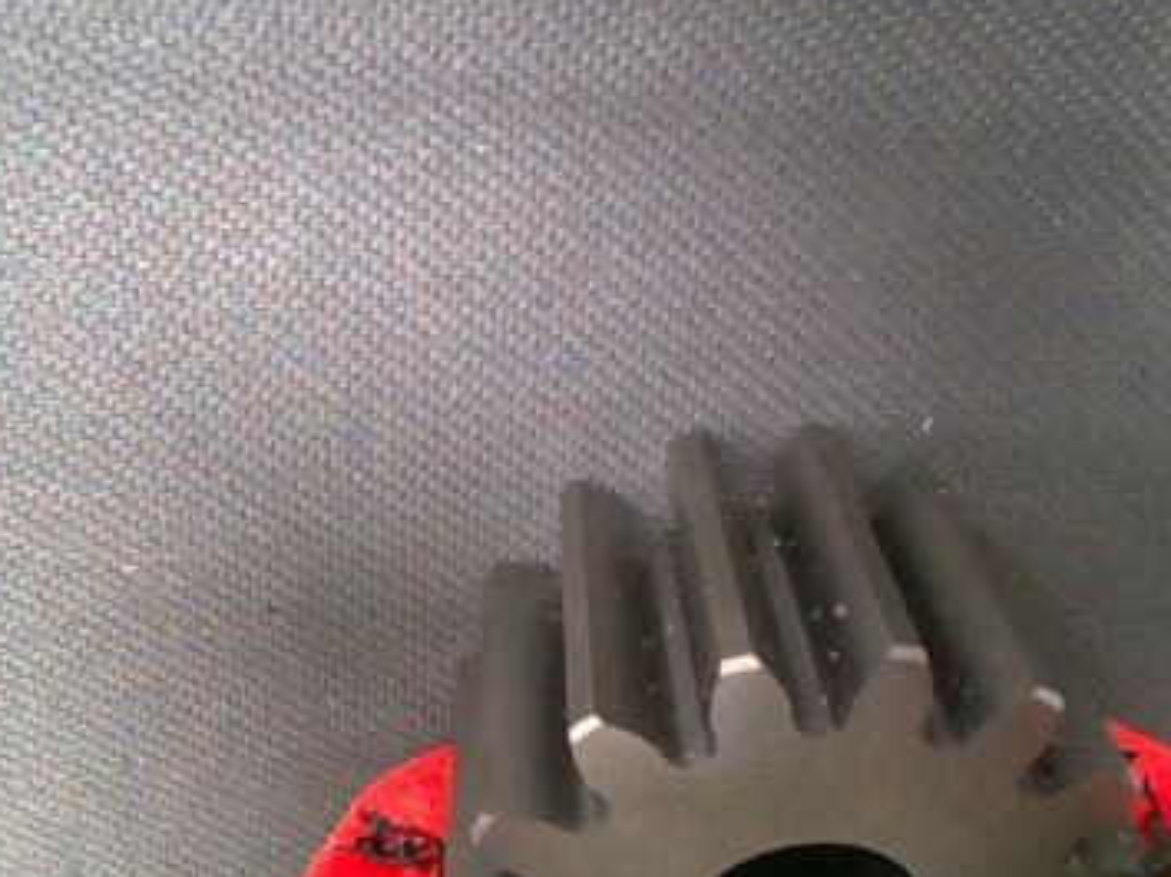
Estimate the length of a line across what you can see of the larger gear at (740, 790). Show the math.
True size: about 3.8 cm
Opposite edges: (458, 790), (1129, 790)
Size in the image = 1129 - 458 = 671 px
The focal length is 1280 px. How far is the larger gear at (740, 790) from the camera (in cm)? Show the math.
Distance = focal length * true size / size in the image = 1280 * 3.8 / 671 = 7.2 cm
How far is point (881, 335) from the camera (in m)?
0.090
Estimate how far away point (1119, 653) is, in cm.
10.5
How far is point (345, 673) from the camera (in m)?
0.098
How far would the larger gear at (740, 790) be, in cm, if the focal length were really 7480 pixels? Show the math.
Distance = focal length * true size / size in the image = 7480 * 3.8 / 671 = 42.4 cm
